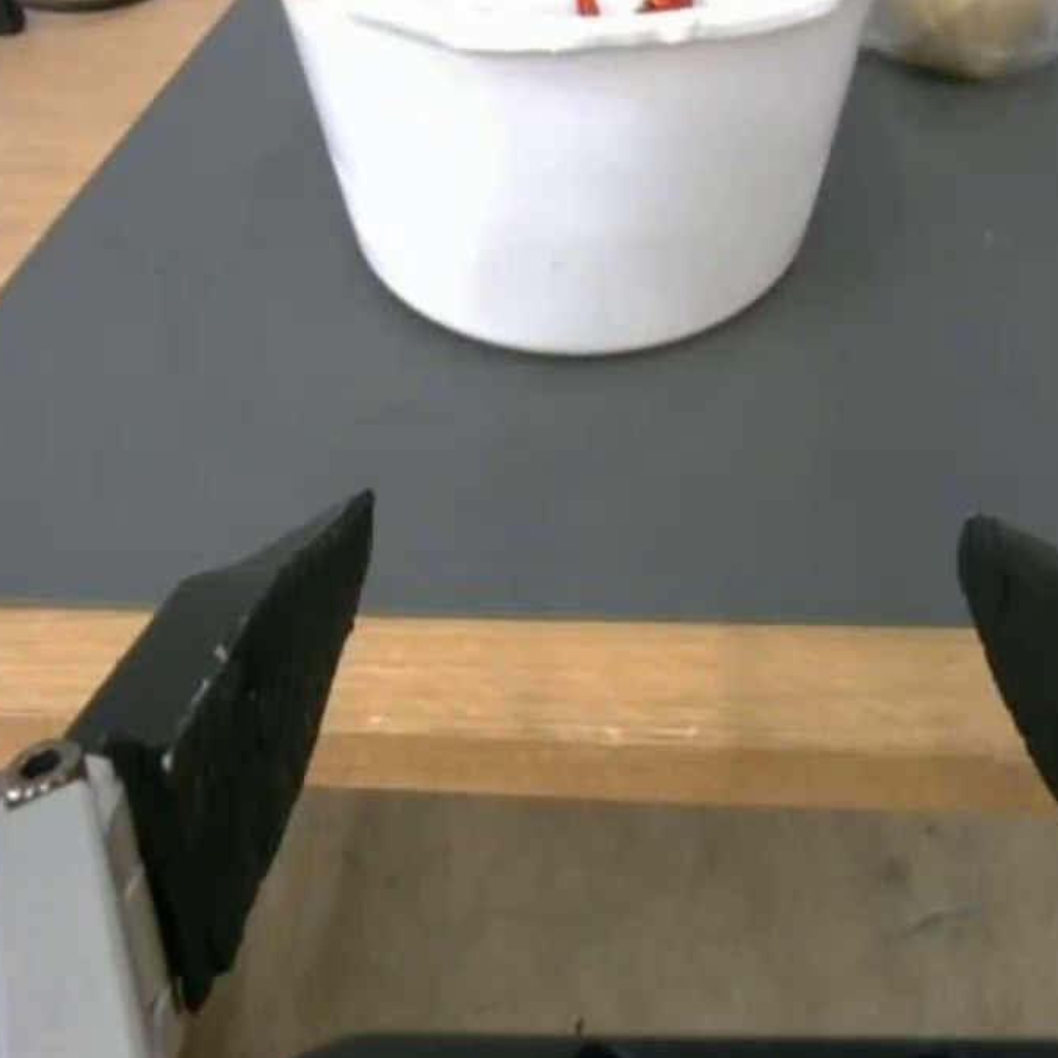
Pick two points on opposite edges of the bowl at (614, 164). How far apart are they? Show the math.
Physical size ≈ 16.2 cm
Edge pixels: (333, 164), (826, 164)
Size in pixels = 826 - 333 = 493 px
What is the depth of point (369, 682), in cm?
18.7
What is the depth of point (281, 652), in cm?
9.8
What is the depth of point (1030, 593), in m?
0.10
